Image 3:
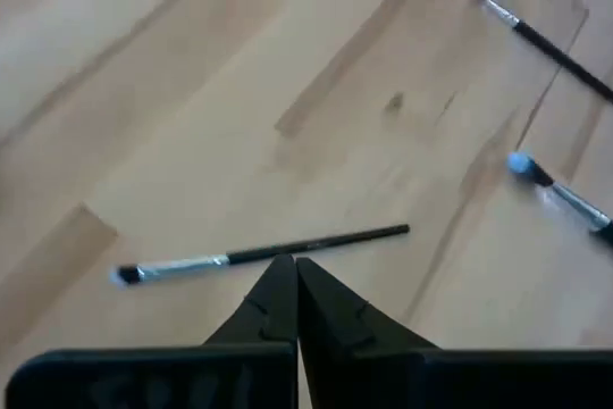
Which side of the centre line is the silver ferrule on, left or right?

left

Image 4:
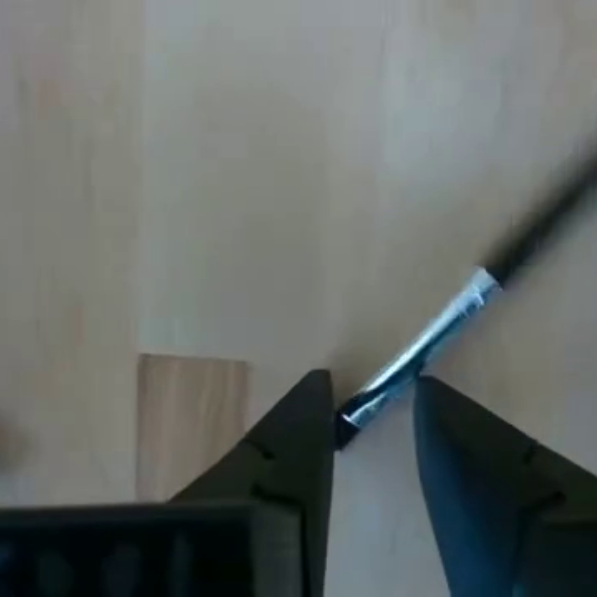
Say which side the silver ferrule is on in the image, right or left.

right

